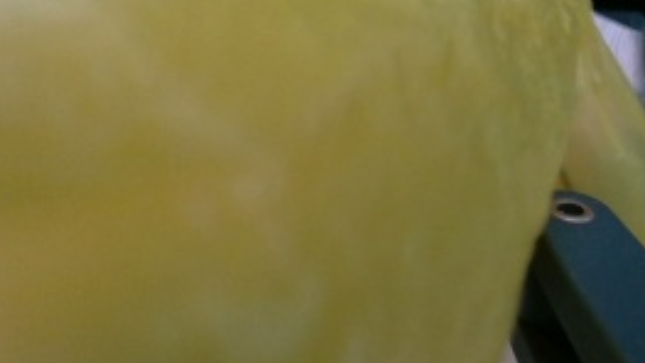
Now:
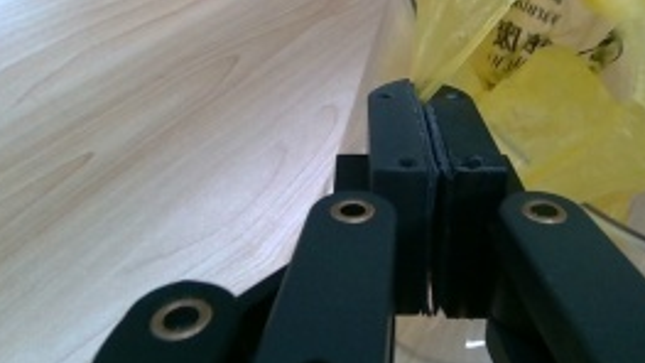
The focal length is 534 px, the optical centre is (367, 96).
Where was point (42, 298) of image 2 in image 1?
out of view
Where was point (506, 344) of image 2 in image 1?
on the gripper
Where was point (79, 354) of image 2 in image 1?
out of view
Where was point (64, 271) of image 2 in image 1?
out of view
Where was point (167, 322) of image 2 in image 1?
on the gripper
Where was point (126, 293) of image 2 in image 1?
out of view
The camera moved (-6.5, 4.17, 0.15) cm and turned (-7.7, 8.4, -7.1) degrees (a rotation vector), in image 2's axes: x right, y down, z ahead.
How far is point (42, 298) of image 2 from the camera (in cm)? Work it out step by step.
Same point in image 1: out of view, so can't triangulate
Depth by eye: about 21.7 cm
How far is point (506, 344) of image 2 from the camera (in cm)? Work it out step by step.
Same point in image 1: it moves with the camera, so can't triangulate
Depth by eye: about 7.4 cm
